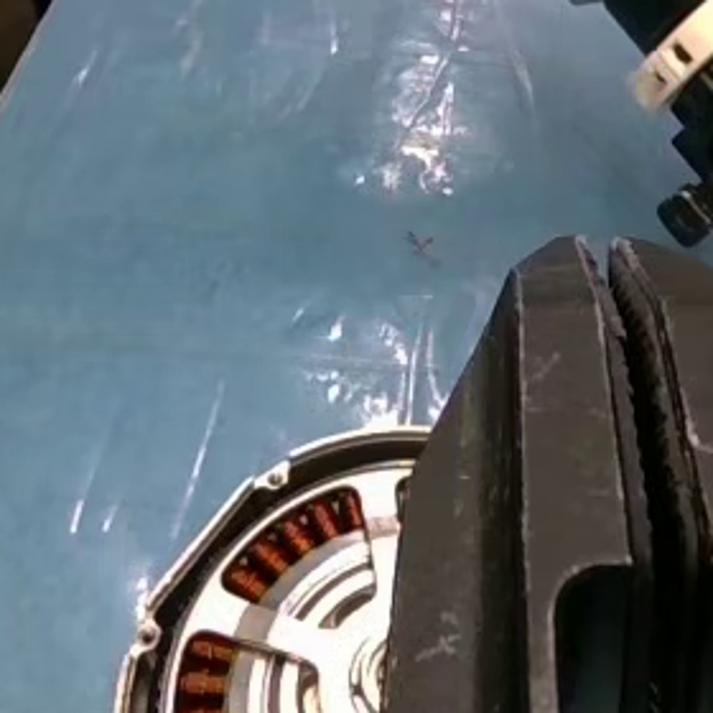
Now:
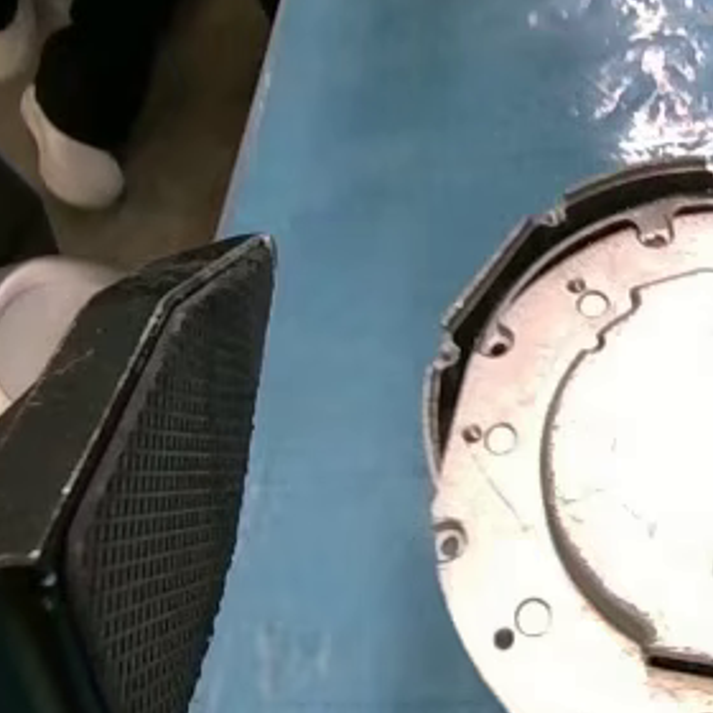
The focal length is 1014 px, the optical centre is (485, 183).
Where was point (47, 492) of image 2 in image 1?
on the gripper
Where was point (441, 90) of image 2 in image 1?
[138, 258]
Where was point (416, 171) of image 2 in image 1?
[87, 346]
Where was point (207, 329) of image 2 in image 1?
on the gripper
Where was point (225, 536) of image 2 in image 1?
on the gripper
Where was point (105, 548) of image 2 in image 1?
on the gripper
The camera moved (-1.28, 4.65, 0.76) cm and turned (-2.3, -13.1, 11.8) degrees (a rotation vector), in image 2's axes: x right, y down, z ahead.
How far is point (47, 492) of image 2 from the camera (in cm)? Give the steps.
In image 1: it moves with the camera, so can't triangulate
Depth ≈ 6.1 cm
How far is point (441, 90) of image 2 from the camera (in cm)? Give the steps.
In image 1: (138, 258)
Lens distortion: small
Corrected for the turn = (138, 258) rotated by (2.3, 13.1, -11.8) degrees = (398, 257)
Shift in y = 257 − 90 = 167 px
Pixels from centre = 257 − 183 = 74 px
Depth = (focal length × move down − pixels from centre × move ahead) / shift = (1014 × 4.65 − 74 × 0.76) / 167 = (4715.1 − 56.24) / 167 = 4658.86 / 167 = 27.9 cm
